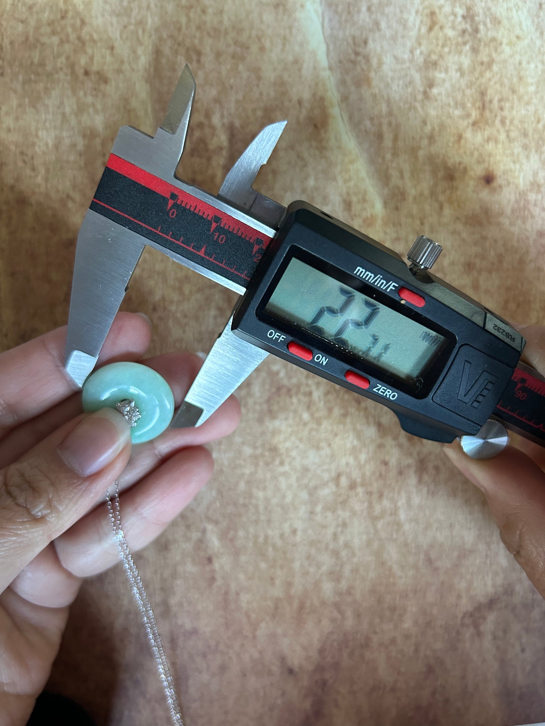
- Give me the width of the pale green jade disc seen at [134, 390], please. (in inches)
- Something like 0.8 inches.
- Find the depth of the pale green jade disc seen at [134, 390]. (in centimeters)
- That's 14.6 centimeters.
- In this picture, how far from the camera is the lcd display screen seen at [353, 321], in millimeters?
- It's roughly 133 millimeters from the lens.
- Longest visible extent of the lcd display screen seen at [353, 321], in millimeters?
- I'd put the lcd display screen seen at [353, 321] at 37 millimeters.
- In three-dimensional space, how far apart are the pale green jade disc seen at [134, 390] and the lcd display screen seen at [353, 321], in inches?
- About 2.1 inches.
